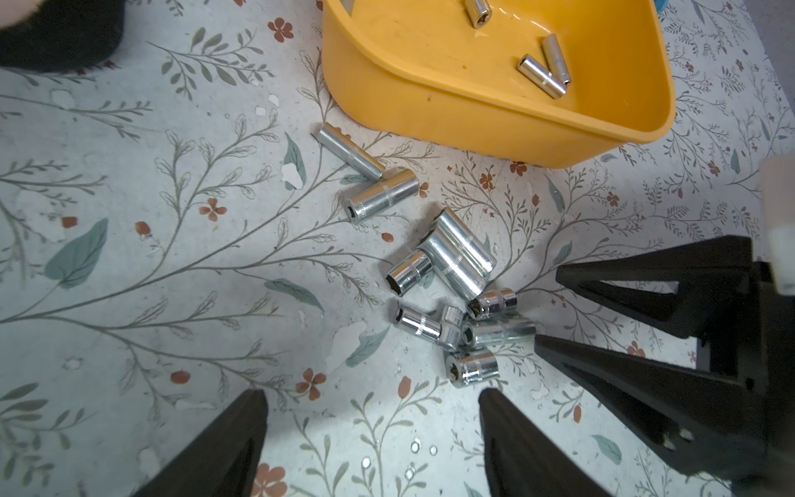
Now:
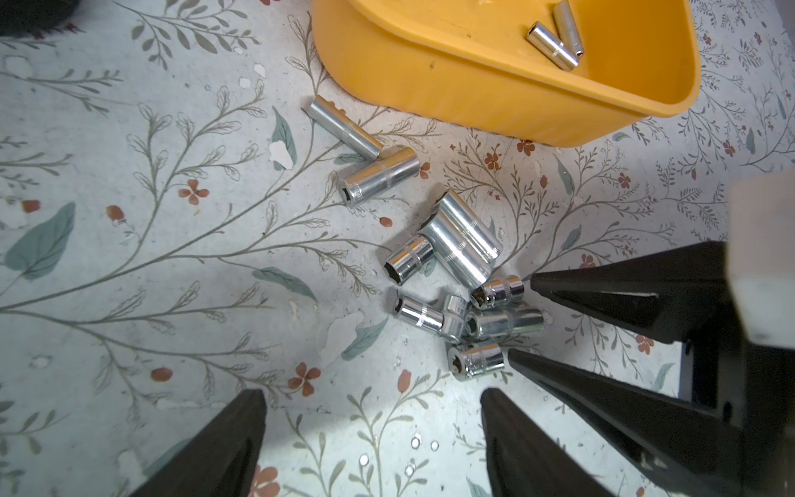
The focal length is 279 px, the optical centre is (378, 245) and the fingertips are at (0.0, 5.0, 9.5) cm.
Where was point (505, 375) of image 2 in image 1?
[500, 383]
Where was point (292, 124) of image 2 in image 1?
[303, 148]
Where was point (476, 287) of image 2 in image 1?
[472, 299]
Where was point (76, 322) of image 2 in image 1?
[105, 327]
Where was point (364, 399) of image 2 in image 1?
[366, 403]
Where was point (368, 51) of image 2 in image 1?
[371, 85]
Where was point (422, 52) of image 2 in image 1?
[419, 88]
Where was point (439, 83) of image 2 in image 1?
[436, 113]
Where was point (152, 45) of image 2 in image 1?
[179, 78]
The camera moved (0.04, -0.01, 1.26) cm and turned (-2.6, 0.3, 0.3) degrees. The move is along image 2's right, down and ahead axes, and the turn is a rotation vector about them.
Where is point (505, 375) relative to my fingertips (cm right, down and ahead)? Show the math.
Match in image 1: (500, 383)
Lens distortion: small
Corrected for the turn = (500, 383) rotated by (2.6, -0.3, -0.3) degrees = (496, 367)
Disparity in x = 496 - 505 = -9 px, too small to triangulate
Estimated depth ≈ 16.9 cm
Right of the camera ≈ 7.7 cm
Down from the camera ≈ 7.4 cm
From the fingertips = (right, down, depth) - fingertips = (7.7, 7.4, 16.9) - (0.0, 5.0, 9.5) = (7.7, 2.4, 7.4) cm
Between the fingers? no
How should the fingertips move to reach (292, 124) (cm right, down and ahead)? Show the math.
Match in image 1: (303, 148)
Lens distortion: small, but non-square pixels can throw off triangulation
Estimated depth ≈ 15.8 cm
Right of the camera ≈ -4.8 cm
Down from the camera ≈ -6.5 cm
From the fingertips = (right, down, depth) - fingertips = (-4.8, -6.5, 15.8) - (0.0, 5.0, 9.5) = (-4.8, -11.5, 6.3) cm
Between the fingers? no
